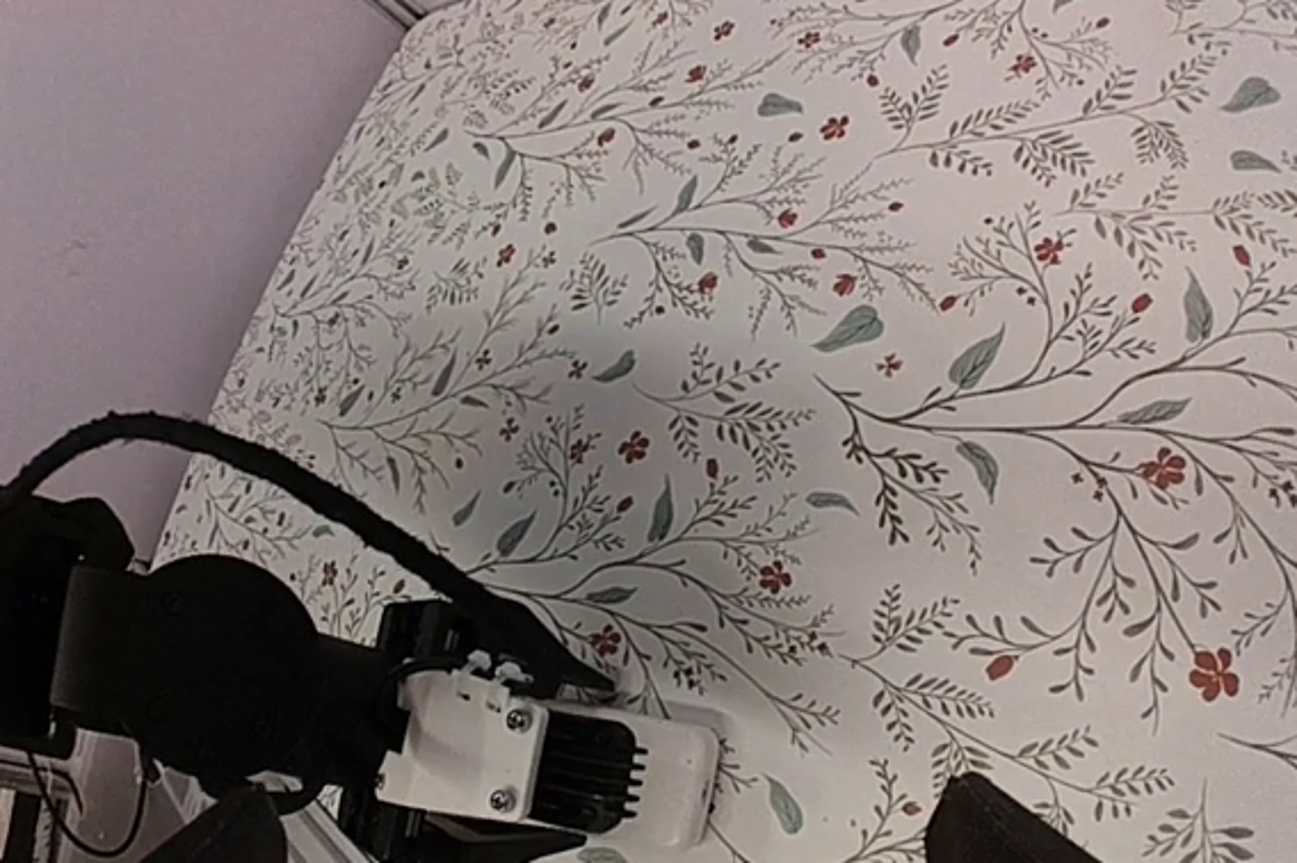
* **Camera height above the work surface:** 11.5 in.
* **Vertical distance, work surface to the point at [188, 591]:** 8.5 in.
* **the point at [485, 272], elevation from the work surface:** 0.0 in.
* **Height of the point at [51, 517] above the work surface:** 9.3 in.
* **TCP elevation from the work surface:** 8.1 in.
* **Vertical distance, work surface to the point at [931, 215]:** 0.0 in.
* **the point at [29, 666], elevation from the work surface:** 9.2 in.
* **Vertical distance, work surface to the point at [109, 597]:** 9.2 in.
